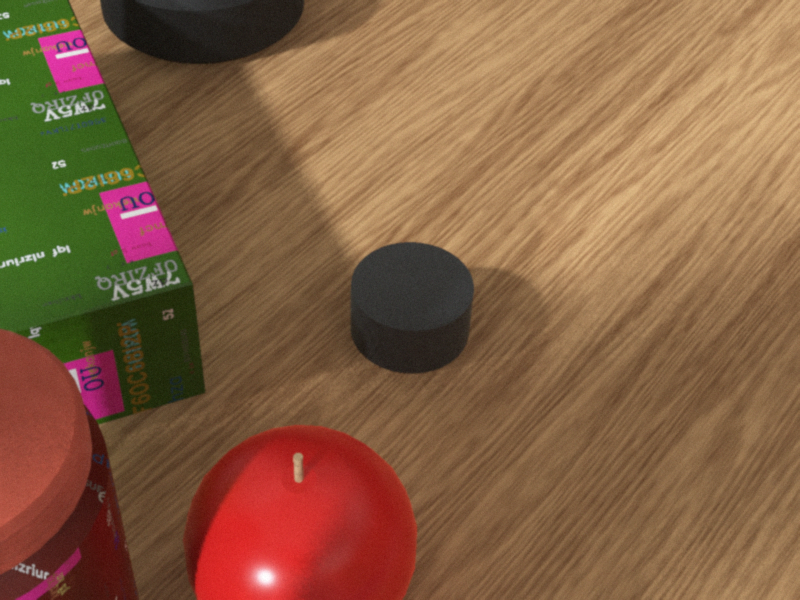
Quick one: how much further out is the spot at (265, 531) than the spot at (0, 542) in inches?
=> 2.9 in
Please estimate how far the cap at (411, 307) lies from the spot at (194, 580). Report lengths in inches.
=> 5.3 in
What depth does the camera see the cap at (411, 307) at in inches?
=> 18.0 in
